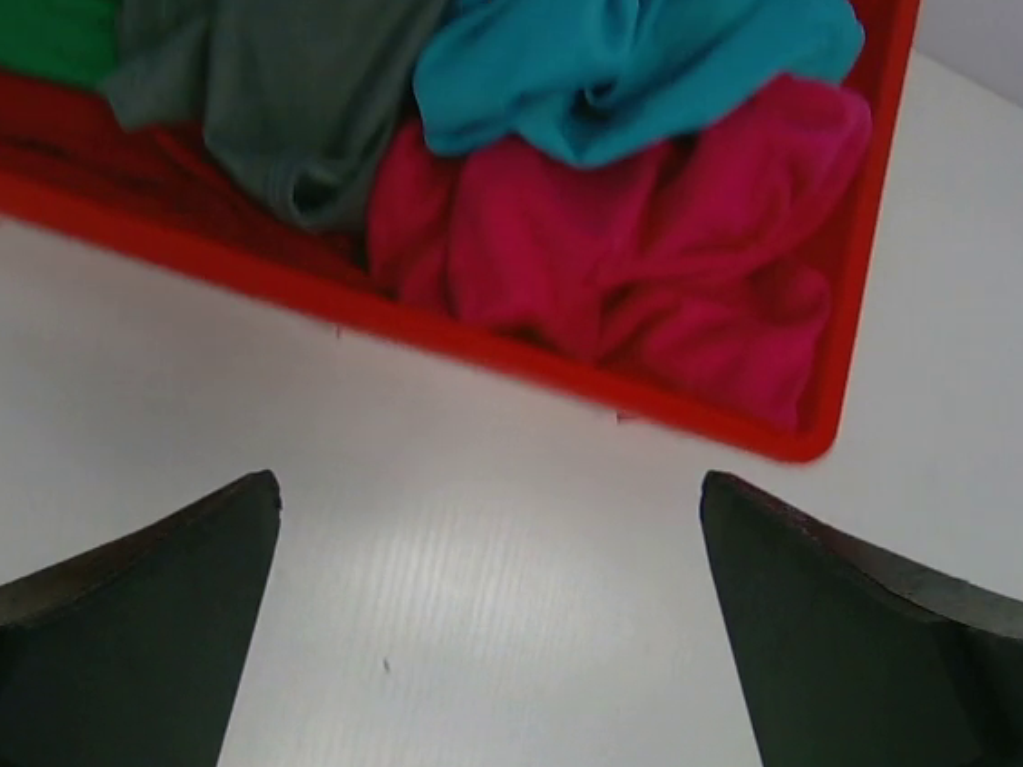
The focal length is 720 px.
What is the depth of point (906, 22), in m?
0.337
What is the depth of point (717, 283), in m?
0.313
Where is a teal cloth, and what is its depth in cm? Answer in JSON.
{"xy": [590, 58], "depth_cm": 24.7}
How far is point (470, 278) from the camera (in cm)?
27.8
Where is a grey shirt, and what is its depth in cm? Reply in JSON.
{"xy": [292, 55], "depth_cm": 25.2}
